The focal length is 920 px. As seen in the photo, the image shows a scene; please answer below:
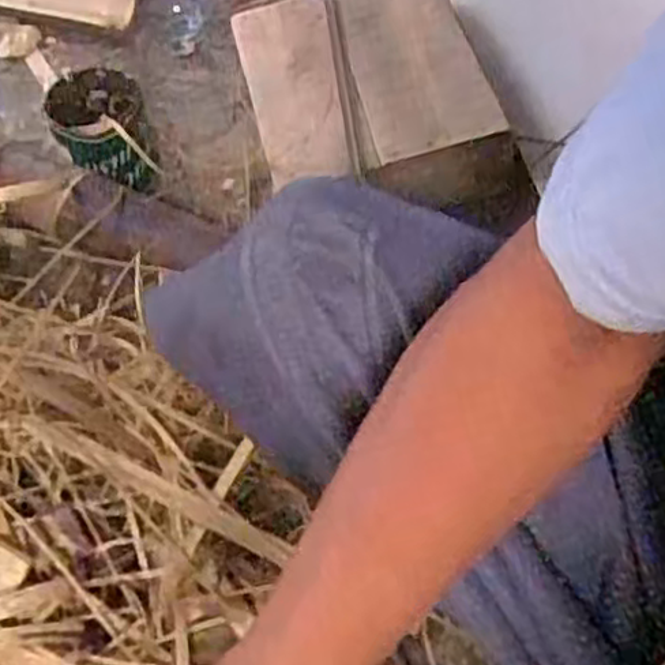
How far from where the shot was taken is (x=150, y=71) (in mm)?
1073

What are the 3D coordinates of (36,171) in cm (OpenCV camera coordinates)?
(-27.9, -15.3, 84.7)

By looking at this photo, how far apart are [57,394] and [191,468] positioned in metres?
0.119

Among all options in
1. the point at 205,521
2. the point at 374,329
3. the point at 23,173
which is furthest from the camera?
the point at 23,173

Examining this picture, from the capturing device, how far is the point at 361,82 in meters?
0.920

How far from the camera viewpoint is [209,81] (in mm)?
1066

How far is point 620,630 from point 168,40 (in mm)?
879

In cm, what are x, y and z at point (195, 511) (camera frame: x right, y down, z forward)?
(-10.2, 13.0, 70.8)

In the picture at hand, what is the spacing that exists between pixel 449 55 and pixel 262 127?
0.737 feet

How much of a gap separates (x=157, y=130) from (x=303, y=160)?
19.4 cm

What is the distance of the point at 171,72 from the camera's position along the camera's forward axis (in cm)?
107.6

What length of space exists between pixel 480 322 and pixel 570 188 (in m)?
0.065

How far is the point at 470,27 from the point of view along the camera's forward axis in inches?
41.32

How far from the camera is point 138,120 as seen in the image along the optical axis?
0.949 m

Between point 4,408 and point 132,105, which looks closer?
point 4,408

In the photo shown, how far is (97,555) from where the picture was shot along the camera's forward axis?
72.0 cm

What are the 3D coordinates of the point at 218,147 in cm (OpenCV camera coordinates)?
(-12.2, -20.0, 97.1)

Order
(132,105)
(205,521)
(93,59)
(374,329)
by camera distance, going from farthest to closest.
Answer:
(93,59)
(132,105)
(205,521)
(374,329)

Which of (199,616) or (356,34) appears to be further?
(356,34)

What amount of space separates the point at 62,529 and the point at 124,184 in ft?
1.122

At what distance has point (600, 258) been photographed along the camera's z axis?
341 mm

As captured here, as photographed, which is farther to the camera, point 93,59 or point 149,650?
point 93,59

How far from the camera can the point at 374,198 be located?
0.479 metres
